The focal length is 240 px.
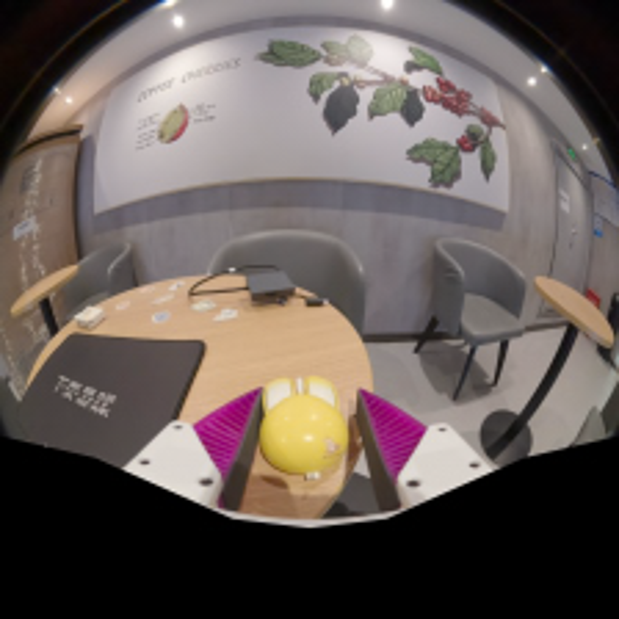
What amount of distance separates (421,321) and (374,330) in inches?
14.31

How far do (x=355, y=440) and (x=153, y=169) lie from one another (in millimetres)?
1625

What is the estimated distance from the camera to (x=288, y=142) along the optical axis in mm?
1036

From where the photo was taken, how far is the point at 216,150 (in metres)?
1.035

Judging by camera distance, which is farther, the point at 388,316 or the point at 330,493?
the point at 388,316

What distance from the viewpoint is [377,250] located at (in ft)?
4.484

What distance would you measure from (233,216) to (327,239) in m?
0.579

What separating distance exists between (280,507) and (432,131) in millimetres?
1592

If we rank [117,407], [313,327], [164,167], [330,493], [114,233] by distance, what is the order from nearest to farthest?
[330,493] → [117,407] → [313,327] → [164,167] → [114,233]

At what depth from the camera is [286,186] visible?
3.877 ft

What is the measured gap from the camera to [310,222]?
4.216 ft

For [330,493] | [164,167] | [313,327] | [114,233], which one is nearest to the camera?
[330,493]

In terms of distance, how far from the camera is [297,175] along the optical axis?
1.132 m

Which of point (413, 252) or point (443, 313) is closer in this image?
point (443, 313)

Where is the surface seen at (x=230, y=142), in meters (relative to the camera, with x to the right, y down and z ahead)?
(-0.424, -0.891, 1.016)

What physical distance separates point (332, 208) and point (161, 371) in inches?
48.51

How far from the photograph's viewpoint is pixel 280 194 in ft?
3.949

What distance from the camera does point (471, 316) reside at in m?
1.102

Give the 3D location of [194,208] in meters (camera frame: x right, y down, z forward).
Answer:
(-0.675, -0.586, 1.217)

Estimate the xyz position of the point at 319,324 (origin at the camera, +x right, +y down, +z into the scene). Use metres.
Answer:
(0.013, 0.022, 0.330)

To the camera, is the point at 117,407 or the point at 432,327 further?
the point at 432,327

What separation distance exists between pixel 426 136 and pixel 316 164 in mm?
679

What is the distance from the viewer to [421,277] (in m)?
1.457
